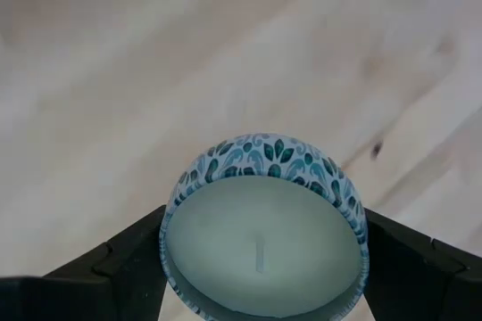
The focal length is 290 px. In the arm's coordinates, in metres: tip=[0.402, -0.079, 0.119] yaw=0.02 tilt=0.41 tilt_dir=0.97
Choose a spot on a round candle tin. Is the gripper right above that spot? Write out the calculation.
Round candle tin: at (264, 226)
Going straight down, the gripper lands at: (255, 213)
Gap right in the picture ≈ -0.005 m, after correcting for the viewing angle (in raw pixels, the point is right of the landing spot)
Gap up in the picture ≈ 0.000 m
Picture right, in the arm's axes = (cos(yaw), sin(yaw)) = (cos(0.02), sin(0.02)) = (1.000, 0.020)
Picture up, in the arm's axes = (-sin(yaw), cos(yaw)) = (-0.020, 1.000)
Move = gap right · picture right + gap up · picture up = -0.005 · (1.000, 0.020) + 0.000 · (-0.020, 1.000) = (-0.005, 0.000) m
Goal = tip + move = (0.402, -0.079) + (-0.005, 0.000) = (0.397, -0.079) m
Distance to move = √((-0.005)² + 0.000²) = 0.005 m
Lined up (within 0.02 m)? 0.005 < 0.02, so yes
